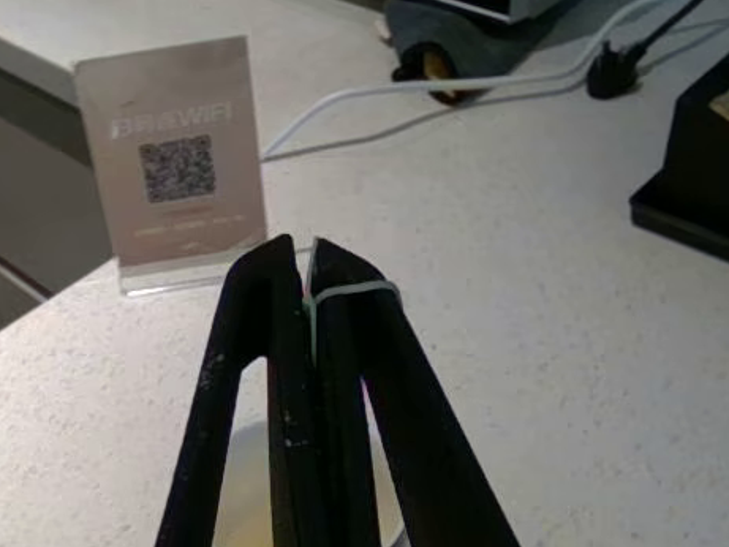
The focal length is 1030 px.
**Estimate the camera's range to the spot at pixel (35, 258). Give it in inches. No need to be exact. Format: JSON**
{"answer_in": 47}

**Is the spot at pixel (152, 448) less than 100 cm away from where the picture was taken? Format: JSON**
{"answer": true}

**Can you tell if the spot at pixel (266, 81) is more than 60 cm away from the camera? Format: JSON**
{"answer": true}

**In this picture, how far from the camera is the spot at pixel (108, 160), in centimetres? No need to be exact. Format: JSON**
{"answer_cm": 59}

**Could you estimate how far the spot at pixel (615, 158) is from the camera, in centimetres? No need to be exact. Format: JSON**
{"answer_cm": 72}

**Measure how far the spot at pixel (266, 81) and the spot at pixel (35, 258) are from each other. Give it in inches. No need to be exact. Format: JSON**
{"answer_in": 20}

